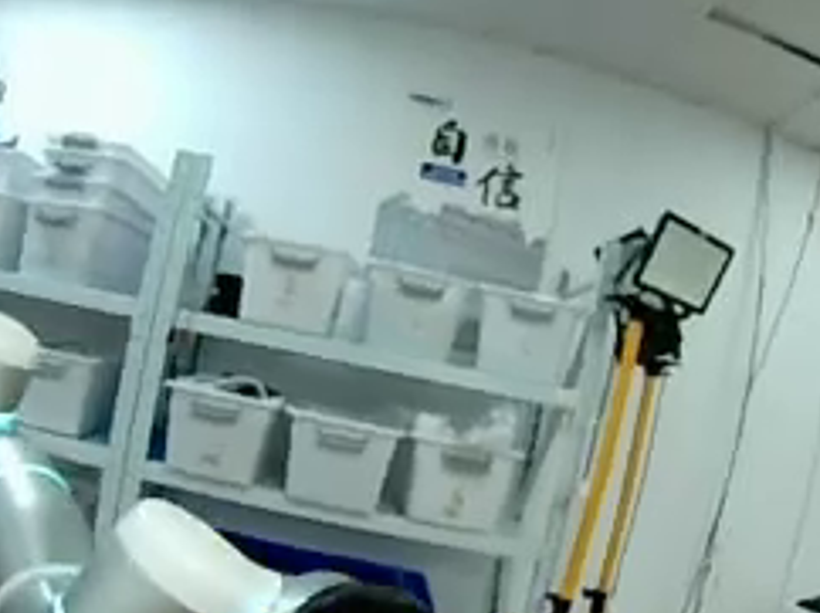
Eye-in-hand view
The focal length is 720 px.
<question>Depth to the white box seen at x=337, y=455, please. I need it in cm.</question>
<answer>178.1 cm</answer>
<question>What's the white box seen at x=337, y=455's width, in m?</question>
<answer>0.247 m</answer>
